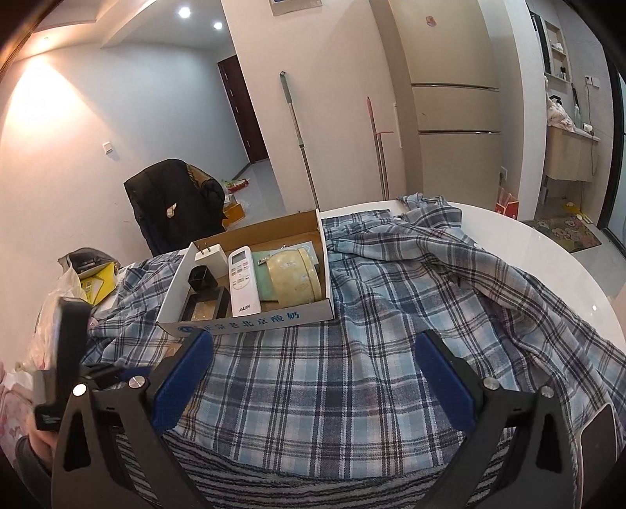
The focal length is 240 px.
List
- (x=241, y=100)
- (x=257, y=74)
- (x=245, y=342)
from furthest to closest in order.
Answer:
(x=241, y=100) > (x=257, y=74) > (x=245, y=342)

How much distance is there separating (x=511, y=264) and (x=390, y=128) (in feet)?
4.74

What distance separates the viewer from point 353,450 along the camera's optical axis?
152mm

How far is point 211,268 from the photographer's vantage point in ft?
1.16

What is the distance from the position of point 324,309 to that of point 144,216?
60.00 inches

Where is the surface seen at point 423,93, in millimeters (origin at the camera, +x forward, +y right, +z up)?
(841, 524, 793)

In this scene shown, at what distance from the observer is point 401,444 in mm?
142

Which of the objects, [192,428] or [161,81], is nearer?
[192,428]

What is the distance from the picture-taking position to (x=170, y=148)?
6.927 feet

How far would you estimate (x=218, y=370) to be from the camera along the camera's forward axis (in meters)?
0.24

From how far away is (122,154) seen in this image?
1.46m

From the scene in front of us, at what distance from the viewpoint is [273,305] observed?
0.30 meters

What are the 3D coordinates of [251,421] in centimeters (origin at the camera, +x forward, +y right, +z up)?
(19.0, -5.9, -15.4)

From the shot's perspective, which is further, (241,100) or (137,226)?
(241,100)

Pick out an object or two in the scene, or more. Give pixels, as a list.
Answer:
- white table (548,251)

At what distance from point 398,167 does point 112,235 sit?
2230mm

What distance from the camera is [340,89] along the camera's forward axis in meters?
1.25

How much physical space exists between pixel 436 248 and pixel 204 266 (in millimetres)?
319
